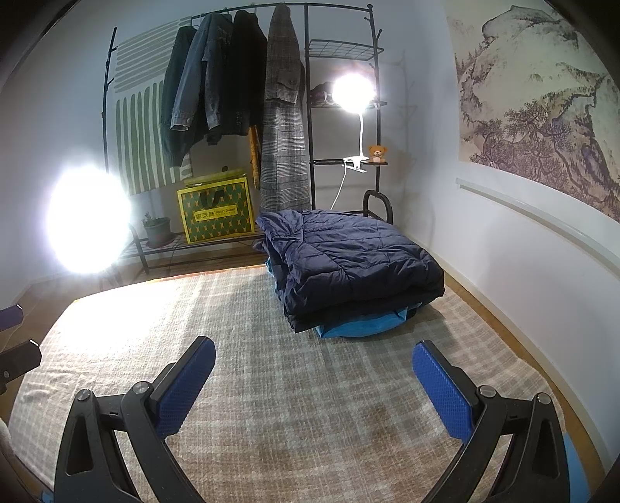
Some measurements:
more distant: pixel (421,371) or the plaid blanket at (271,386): plaid blanket at (271,386)
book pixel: Not found
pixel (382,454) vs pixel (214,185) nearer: pixel (382,454)
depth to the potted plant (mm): 1019
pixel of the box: (215,211)
